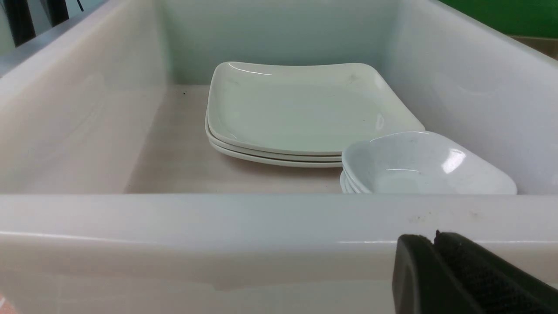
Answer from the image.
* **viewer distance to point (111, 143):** 0.36 m
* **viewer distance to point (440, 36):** 0.45 m
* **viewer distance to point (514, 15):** 0.62 m
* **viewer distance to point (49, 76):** 0.25 m
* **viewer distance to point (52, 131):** 0.26 m
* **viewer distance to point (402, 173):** 0.38 m
